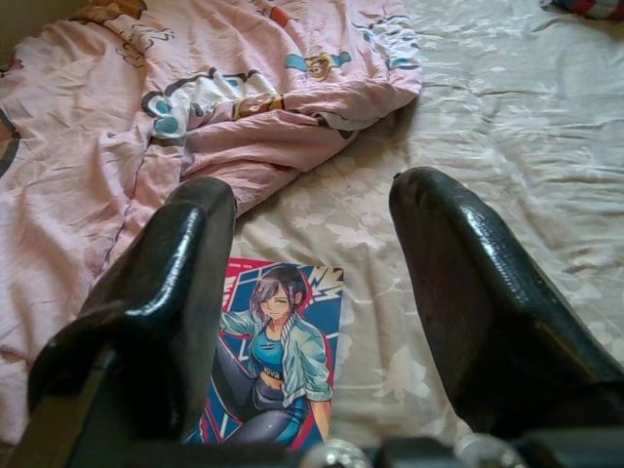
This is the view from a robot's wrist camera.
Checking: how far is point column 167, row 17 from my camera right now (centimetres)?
The camera is 73.7 cm from point column 167, row 17.
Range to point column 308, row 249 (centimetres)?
About 39.4 cm.
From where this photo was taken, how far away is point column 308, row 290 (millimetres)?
I'd estimate 351 mm.
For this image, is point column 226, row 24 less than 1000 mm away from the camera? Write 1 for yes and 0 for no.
1
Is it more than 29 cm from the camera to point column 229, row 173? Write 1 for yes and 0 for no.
1
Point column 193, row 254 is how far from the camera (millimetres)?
That's 64 mm.
